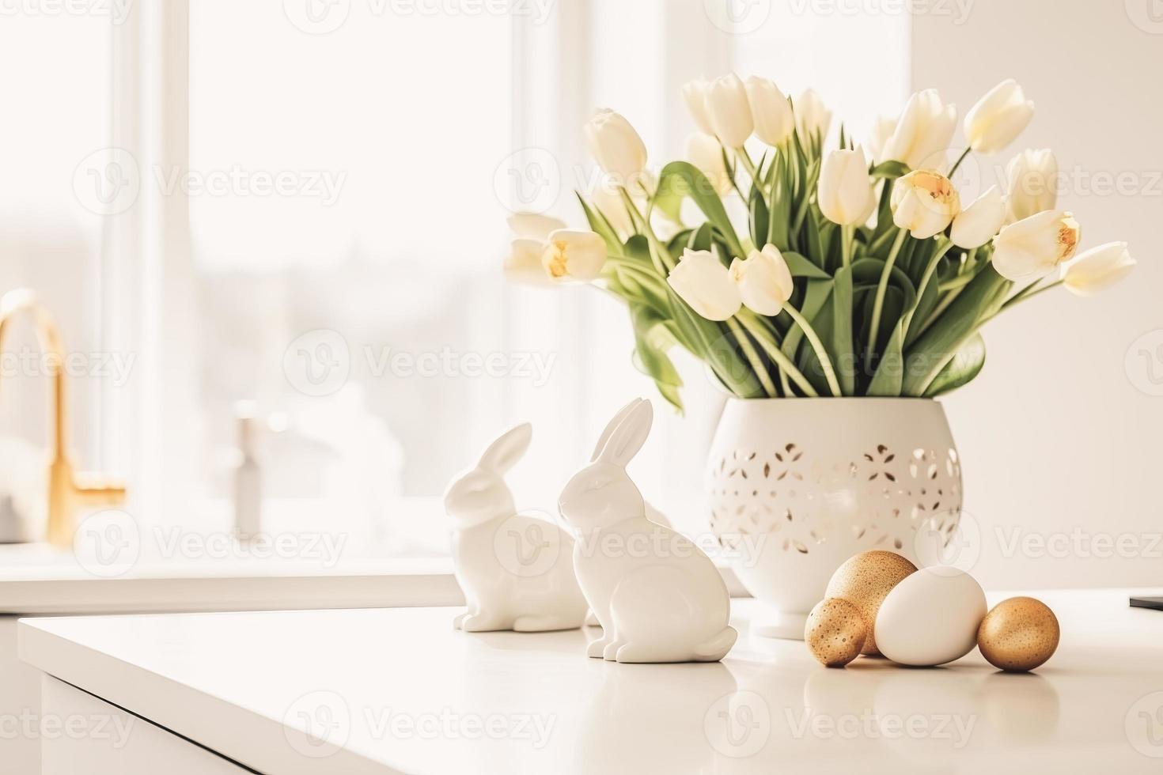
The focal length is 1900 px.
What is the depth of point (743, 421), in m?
1.076
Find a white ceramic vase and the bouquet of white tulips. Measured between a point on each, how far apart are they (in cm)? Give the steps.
White ceramic vase: pixel (826, 492), depth ≈ 104.4 cm
Bouquet of white tulips: pixel (818, 242), depth ≈ 107.1 cm
Difference across the image ≈ 13.9 cm
Depth difference = 107.1 − 104.4 = 2.7 cm
Distance = √(difference across the image² + depth difference²) = √(13.9² + 2.7²) = 14.2 cm
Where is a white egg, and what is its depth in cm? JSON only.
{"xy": [930, 617], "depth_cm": 94.9}
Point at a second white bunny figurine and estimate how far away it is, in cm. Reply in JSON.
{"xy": [640, 561], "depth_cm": 97.3}
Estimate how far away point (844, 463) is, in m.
1.041
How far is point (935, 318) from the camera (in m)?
1.067
